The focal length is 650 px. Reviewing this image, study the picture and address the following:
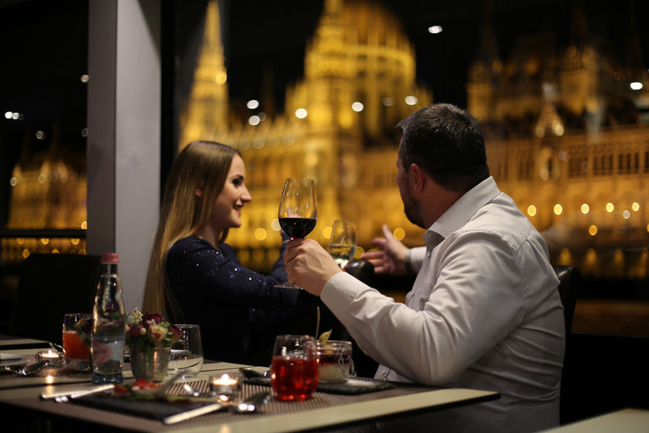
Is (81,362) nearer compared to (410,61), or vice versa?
(81,362)

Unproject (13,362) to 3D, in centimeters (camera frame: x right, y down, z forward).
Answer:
(-81, 38, 167)

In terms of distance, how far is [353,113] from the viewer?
3109 mm

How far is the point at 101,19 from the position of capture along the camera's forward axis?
3441 millimetres

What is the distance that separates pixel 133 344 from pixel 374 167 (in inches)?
73.3

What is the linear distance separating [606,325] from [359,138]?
54.5 inches

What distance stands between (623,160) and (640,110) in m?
0.18

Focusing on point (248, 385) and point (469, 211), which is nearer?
point (248, 385)

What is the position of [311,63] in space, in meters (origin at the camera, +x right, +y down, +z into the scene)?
(-0.07, -0.78, 3.29)

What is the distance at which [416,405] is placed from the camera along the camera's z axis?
114 cm

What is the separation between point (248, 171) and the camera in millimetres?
3592

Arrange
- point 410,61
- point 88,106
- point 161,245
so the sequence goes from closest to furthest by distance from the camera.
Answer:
point 161,245 → point 410,61 → point 88,106

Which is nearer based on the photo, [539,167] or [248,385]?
[248,385]

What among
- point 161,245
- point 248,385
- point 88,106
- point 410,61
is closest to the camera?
point 248,385

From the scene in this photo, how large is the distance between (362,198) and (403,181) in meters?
1.30

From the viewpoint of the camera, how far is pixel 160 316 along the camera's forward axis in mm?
1439

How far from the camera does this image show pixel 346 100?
3.15 metres

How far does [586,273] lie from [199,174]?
1.50 m

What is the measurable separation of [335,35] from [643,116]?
5.04ft

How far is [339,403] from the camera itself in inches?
46.3

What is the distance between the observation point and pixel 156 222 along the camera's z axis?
3498mm

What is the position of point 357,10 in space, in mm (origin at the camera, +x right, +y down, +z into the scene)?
(157, -991, 3111)

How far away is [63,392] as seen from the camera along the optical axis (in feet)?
4.05
